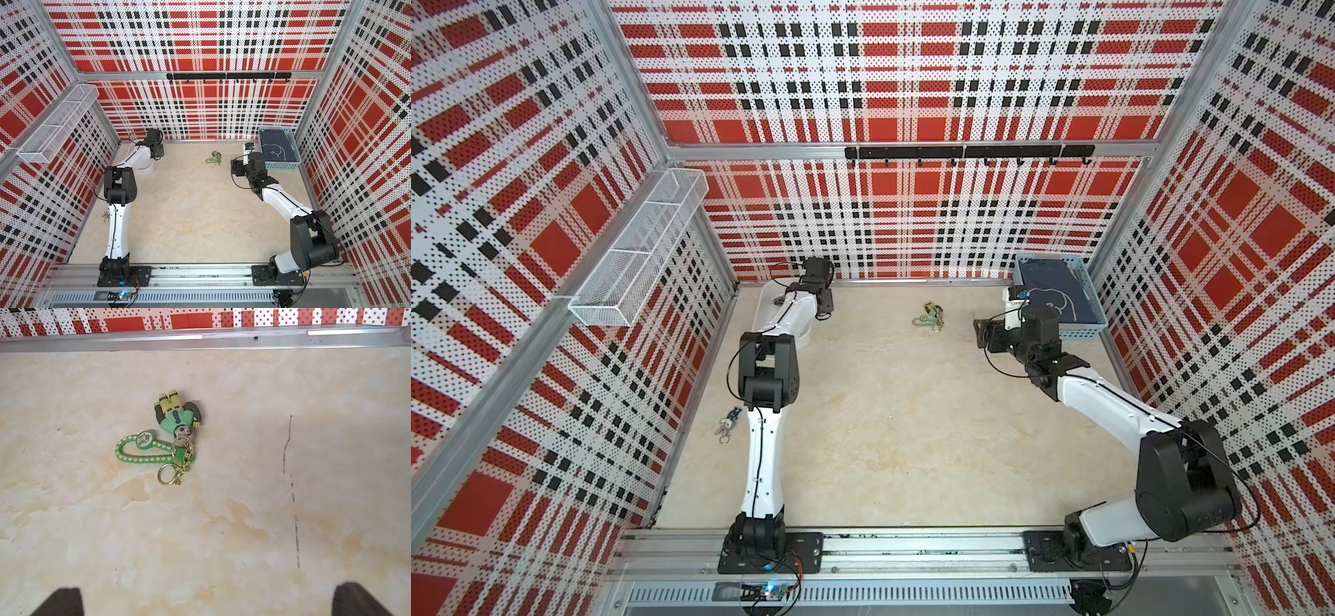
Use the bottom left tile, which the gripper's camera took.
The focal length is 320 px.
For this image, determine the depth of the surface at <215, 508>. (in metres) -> About 0.319m.
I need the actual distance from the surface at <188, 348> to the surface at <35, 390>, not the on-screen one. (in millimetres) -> About 228mm.
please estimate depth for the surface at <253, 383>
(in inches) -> About 15.1in.
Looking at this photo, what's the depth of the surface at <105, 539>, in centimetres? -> About 32.5cm.
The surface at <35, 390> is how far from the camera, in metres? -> About 0.456m.
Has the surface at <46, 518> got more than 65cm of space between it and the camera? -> No.
